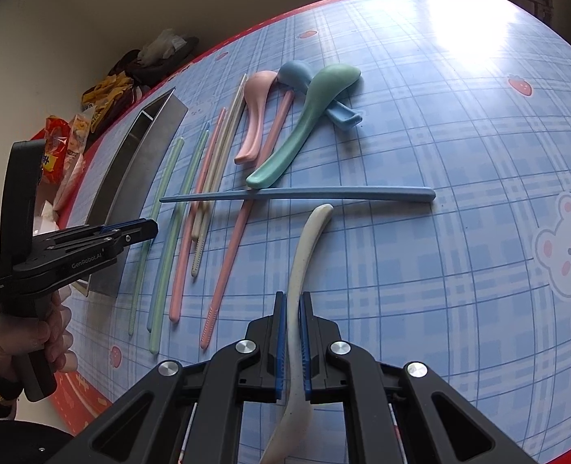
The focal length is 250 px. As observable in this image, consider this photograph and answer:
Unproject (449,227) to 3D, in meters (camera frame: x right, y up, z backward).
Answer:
(0.087, 0.002, -0.113)

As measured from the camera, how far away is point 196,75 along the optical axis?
376 mm

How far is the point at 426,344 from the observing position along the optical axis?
9.8 cm

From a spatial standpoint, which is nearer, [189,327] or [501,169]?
[501,169]

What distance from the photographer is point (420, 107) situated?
0.148 metres

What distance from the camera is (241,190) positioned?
0.192 meters

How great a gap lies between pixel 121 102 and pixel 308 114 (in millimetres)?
902

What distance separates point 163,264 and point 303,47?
0.291 metres

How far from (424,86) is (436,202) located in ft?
0.350

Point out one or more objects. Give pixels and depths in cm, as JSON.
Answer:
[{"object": "white spoon", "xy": [304, 257], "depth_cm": 13.0}, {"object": "round table", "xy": [475, 166], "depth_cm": 11.5}]

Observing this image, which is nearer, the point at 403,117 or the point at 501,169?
the point at 501,169

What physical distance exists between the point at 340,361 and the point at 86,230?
24.2 cm

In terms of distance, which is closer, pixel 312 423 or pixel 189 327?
pixel 312 423

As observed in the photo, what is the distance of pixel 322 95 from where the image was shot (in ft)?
0.572

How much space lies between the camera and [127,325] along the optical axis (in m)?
0.202

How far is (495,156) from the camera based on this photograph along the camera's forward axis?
110mm

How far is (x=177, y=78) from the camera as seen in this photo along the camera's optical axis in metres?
0.430

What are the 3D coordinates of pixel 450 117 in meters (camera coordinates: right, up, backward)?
(0.115, 0.081, -0.134)
